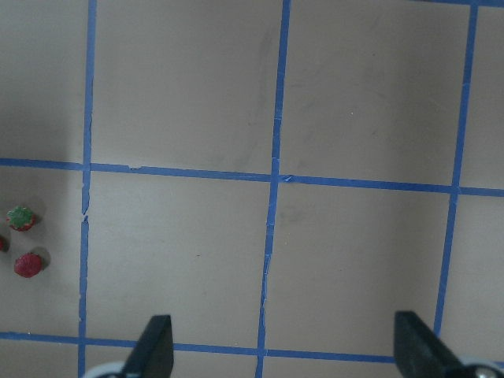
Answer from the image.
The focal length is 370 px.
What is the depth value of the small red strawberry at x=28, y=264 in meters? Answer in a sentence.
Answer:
Along the camera's viewing axis, the small red strawberry at x=28, y=264 is 0.466 metres out.
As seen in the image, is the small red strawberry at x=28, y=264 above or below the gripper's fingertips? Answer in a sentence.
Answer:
In the image, the small red strawberry at x=28, y=264 is above the gripper's fingertips.
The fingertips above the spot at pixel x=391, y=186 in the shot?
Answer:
No.
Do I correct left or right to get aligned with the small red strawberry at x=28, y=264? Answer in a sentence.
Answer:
Aligning the TCP with the small red strawberry at x=28, y=264 requires a shift to the left.
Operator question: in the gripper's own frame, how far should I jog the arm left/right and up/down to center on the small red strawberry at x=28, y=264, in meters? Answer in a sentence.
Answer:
Aligning the claw with the small red strawberry at x=28, y=264 in the tool frame takes 0.302 metres left and 0.068 metres down.
